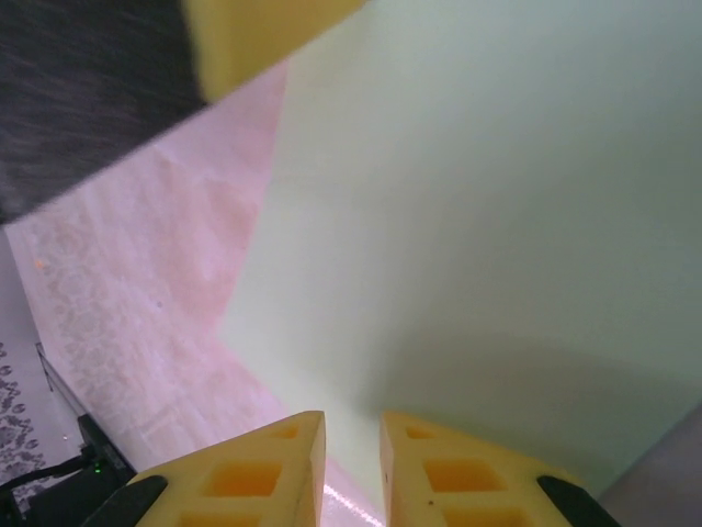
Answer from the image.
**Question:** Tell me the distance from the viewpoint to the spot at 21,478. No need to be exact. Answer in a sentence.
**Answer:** From the viewpoint of this photo, the spot at 21,478 is 33 cm away.

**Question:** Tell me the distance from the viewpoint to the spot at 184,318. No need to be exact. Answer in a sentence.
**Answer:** From the viewpoint of this photo, the spot at 184,318 is 18 cm away.

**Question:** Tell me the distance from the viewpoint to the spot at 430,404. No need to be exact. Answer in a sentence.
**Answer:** From the viewpoint of this photo, the spot at 430,404 is 10 cm away.

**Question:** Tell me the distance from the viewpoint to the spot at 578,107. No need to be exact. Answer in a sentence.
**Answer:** From the viewpoint of this photo, the spot at 578,107 is 6 cm away.

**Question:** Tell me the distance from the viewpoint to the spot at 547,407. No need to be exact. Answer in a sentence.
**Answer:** From the viewpoint of this photo, the spot at 547,407 is 8 cm away.

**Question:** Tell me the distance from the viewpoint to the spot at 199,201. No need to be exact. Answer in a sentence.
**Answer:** From the viewpoint of this photo, the spot at 199,201 is 15 cm away.

